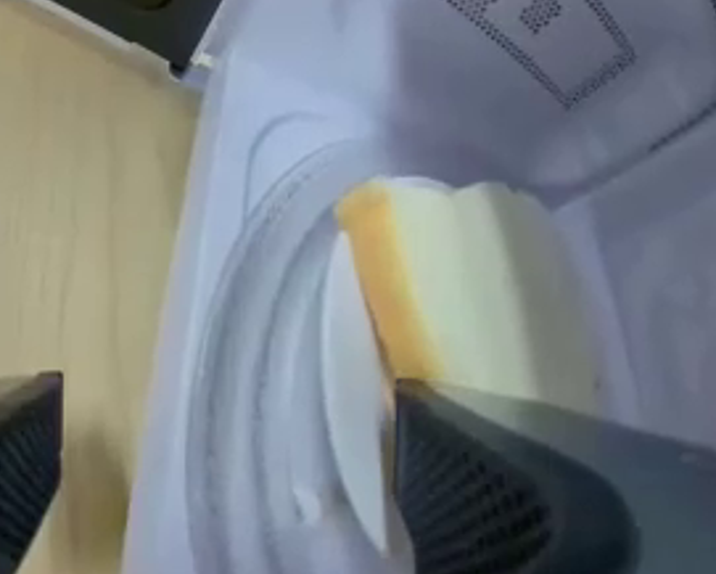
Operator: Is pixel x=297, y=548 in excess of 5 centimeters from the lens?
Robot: Yep.
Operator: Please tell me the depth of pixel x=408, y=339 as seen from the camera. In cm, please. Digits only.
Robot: 12.1
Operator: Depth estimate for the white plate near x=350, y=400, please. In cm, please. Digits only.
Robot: 11.7
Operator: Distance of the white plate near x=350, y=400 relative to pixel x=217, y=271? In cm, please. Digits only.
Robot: 5.3
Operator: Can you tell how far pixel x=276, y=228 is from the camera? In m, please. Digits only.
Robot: 0.127
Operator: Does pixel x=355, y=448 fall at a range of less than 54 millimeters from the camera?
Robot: Nope.
